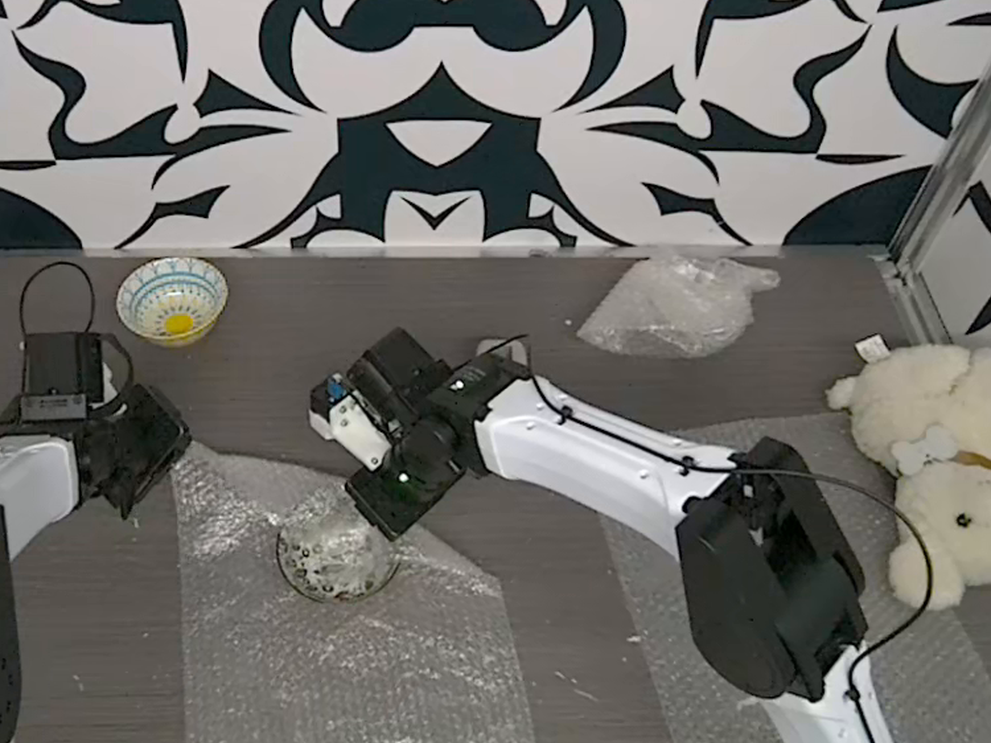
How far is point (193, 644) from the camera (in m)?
0.909
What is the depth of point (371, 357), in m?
0.793
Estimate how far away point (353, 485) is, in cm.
85.6
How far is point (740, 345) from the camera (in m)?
1.078
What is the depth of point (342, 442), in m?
0.887
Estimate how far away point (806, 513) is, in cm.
58.5
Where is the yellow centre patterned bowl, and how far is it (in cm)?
(175, 300), 116.0 cm
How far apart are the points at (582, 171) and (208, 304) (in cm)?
46.6
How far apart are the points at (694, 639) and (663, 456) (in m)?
0.110
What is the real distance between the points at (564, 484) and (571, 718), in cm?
32.5
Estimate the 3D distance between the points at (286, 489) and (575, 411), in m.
0.372
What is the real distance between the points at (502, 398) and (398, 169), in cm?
53.1
